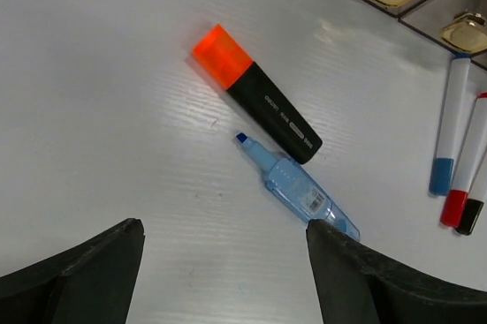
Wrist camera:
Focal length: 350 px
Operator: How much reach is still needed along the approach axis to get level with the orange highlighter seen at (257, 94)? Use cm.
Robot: approx. 10.2 cm
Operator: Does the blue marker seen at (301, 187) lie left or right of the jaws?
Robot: right
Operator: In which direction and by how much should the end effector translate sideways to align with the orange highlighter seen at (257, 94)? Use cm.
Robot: right by 1.9 cm
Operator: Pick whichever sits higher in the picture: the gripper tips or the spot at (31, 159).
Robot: the spot at (31, 159)
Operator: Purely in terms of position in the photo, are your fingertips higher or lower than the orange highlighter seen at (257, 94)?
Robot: lower
